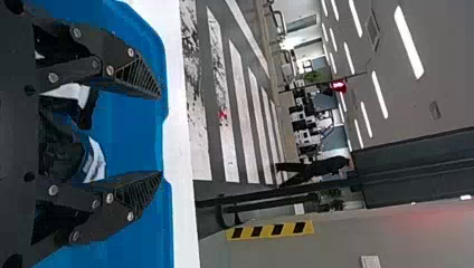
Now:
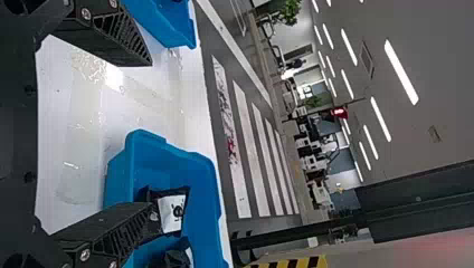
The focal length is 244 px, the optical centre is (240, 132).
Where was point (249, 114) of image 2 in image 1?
[245, 78]
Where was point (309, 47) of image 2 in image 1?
[313, 17]
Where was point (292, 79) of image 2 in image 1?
[292, 52]
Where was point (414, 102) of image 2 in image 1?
[418, 75]
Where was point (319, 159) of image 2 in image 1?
[313, 133]
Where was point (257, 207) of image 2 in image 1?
[246, 173]
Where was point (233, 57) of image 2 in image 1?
[230, 15]
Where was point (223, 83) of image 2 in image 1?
[217, 40]
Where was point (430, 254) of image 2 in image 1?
[421, 224]
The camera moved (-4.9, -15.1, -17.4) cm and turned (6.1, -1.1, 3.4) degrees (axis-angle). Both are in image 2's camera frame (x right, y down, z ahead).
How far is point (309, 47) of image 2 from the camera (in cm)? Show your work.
Match in image 1: (313, 17)
Lens distortion: small
Corrected for the turn = (313, 17) rotated by (-6.1, 1.1, -3.4) degrees = (309, 43)
Disparity in y = 43 - 47 = -4 px, too small to triangulate
Depth ≈ 794.6 cm
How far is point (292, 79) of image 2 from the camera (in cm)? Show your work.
Match in image 1: (292, 52)
Lens distortion: small
Corrected for the turn = (292, 52) rotated by (-6.1, 1.1, -3.4) degrees = (291, 77)
Disparity in y = 77 - 79 = -2 px, too small to triangulate
Depth ≈ 815.9 cm
